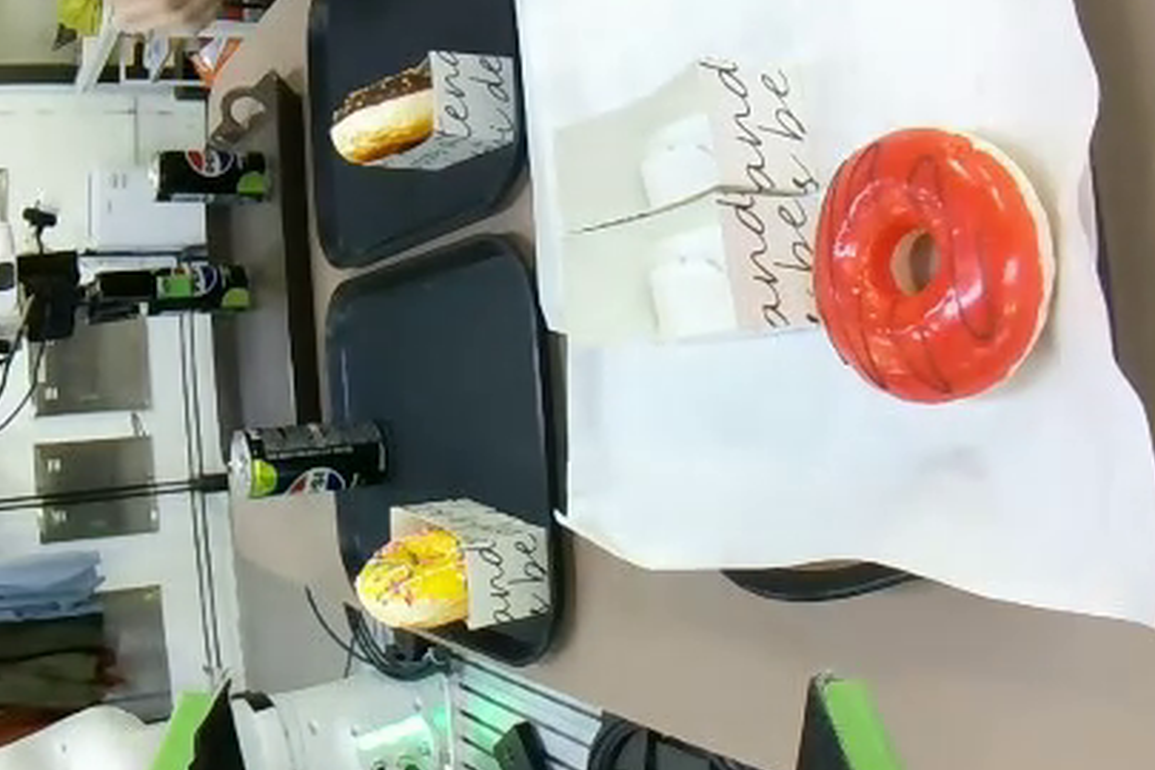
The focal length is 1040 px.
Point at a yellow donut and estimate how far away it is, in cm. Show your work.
Location: (412, 586)
Edges: (403, 539), (421, 628)
Apparent span = √((421 − 403)² + (628 − 539)²) = 91 px
True span ≈ 5.3 cm
Distance from the camera = focal length × true span ÷ apparent span = 1040 × 5.3 ÷ 91 = 60.6 cm
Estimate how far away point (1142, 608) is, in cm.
23.6
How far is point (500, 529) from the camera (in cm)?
58.7
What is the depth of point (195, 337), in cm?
357.2
